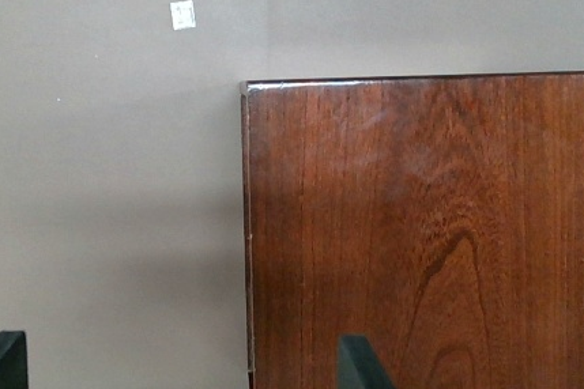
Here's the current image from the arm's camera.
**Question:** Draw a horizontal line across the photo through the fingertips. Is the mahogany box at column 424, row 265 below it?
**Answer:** No.

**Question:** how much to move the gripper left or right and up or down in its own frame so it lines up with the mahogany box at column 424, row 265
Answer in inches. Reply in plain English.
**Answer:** You'd move 6.4 inches to the right and 1.8 inches down.

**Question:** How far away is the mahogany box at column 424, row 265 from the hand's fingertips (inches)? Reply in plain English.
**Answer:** The fingertips are 10.9 inches from the mahogany box.

